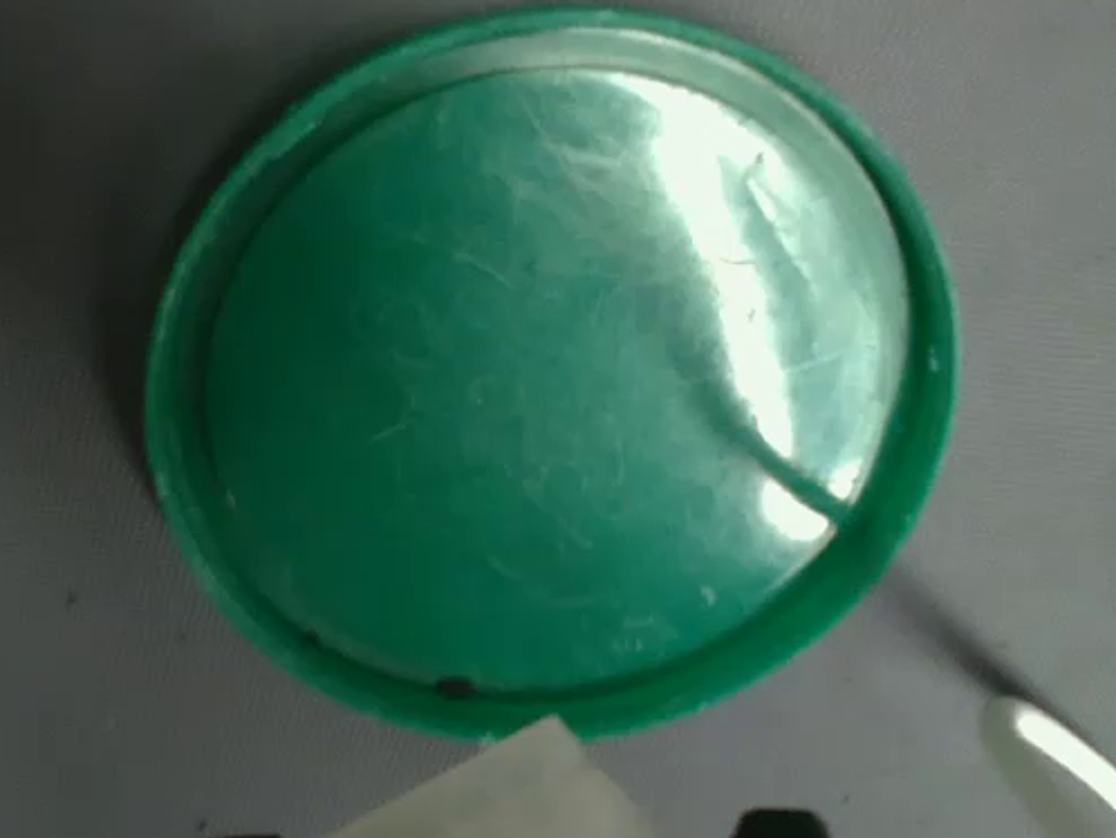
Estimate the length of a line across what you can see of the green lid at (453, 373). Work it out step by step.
Real size ≈ 9.1 cm
Edges: (149, 373), (958, 373)
Size in the image = 958 − 149 = 809 px
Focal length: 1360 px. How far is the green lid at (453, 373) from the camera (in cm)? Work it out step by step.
Depth = focal length × real size ÷ size in the image = 1360 × 9.1 ÷ 809 = 15.3 cm
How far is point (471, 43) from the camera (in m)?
0.137
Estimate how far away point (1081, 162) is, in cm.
14.9
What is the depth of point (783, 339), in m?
0.154
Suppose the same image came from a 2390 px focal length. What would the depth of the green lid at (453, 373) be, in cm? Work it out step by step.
Depth = focal length × real size ÷ size in the image = 2390 × 9.1 ÷ 809 = 26.9 cm
